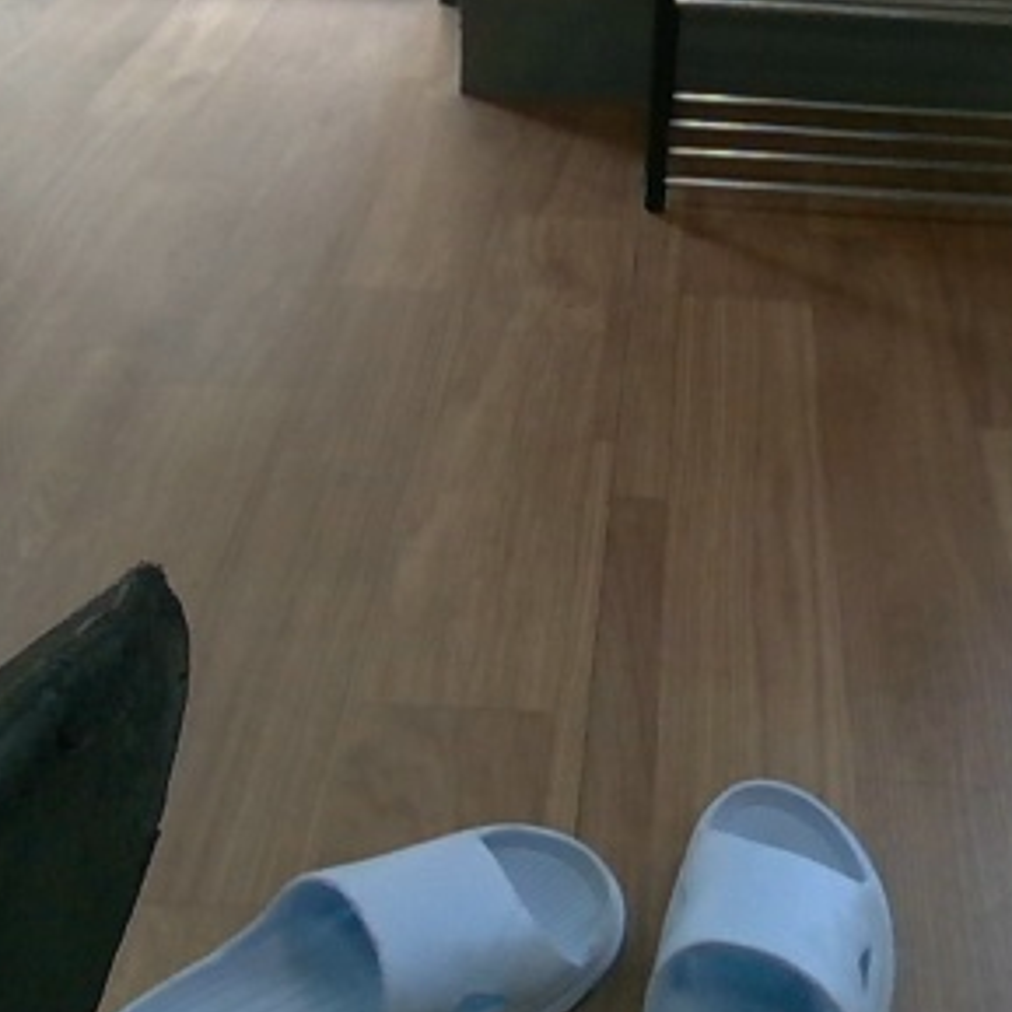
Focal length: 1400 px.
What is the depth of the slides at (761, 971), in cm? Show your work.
Real span ≈ 10.2 cm
Endpoints: (657, 956), (889, 990)
Span in the image = √((889 - 657)² + (990 - 956)²) = 234 px
Distance = focal length × real span / span in the image = 1400 × 10.2 / 234 = 61.0 cm
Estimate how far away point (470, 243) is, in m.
1.200
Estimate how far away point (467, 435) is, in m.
0.952
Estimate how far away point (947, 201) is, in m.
1.247
